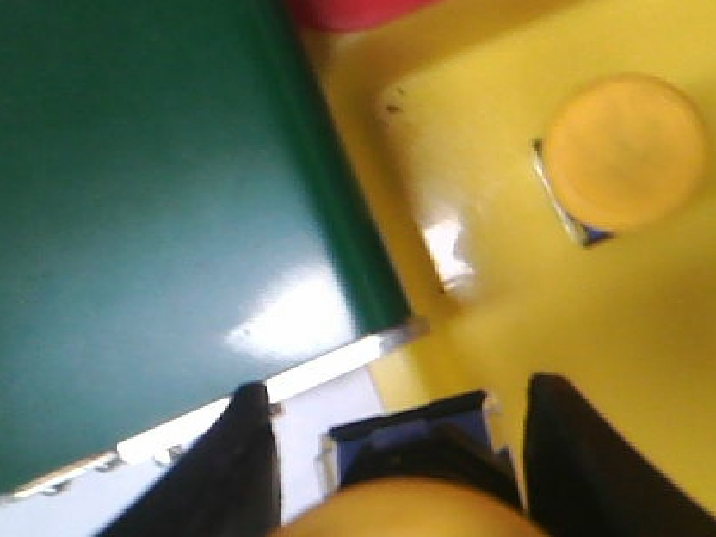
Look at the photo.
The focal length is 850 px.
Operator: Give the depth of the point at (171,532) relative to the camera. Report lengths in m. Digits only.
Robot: 0.080
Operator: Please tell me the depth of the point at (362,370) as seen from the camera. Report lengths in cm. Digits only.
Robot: 28.0
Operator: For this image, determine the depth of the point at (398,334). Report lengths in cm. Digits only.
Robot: 21.0
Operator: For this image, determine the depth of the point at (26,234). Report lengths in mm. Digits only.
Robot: 226
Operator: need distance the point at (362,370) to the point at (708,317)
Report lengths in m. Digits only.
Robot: 0.110
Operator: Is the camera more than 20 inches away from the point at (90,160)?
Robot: no
